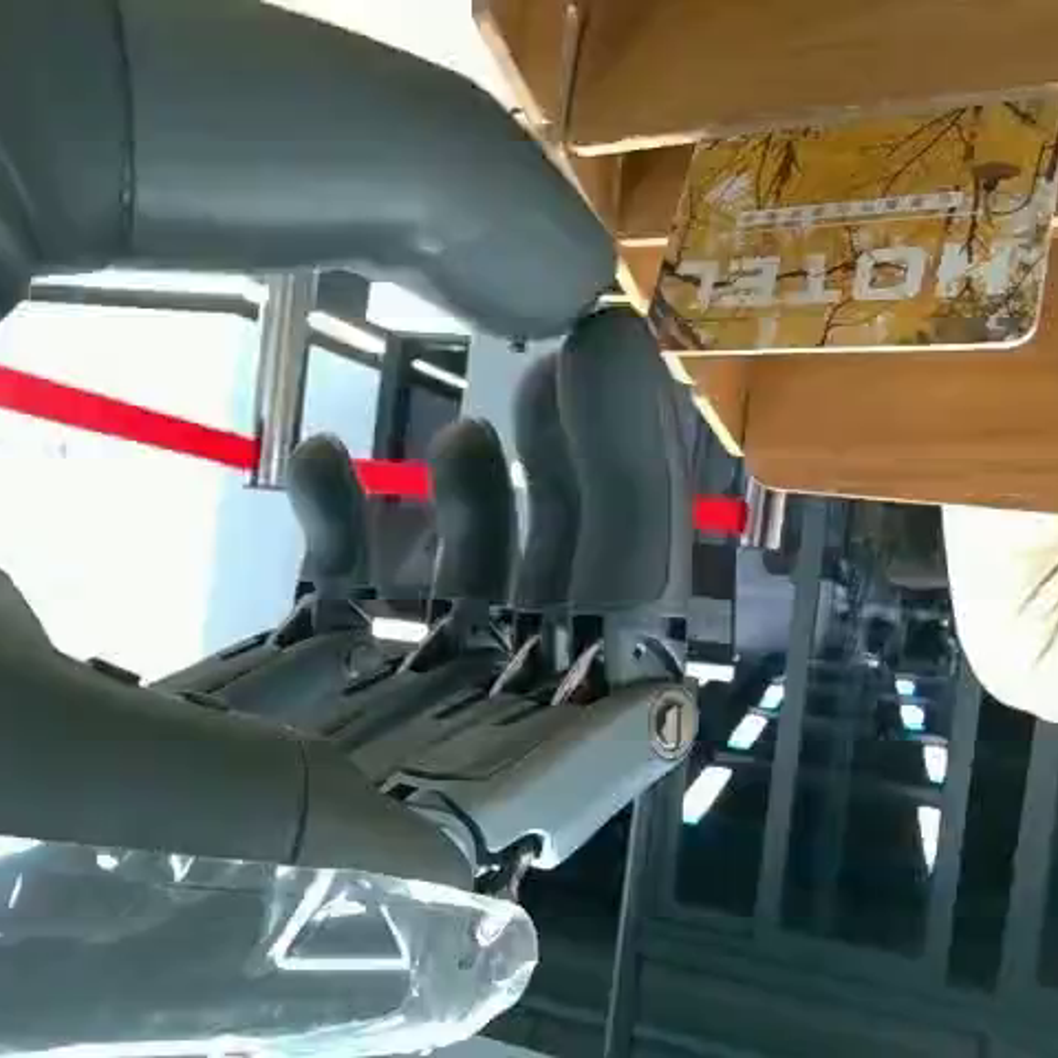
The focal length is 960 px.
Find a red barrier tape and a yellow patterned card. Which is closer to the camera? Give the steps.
Red barrier tape: at (1, 386), depth ≈ 100.9 cm
Yellow patterned card: at (865, 225), depth ≈ 13.1 cm
Comparison: 13.1 < 100.9
Answer: yellow patterned card
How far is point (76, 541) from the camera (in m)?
3.126
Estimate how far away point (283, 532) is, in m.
3.241
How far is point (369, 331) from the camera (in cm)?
365.1
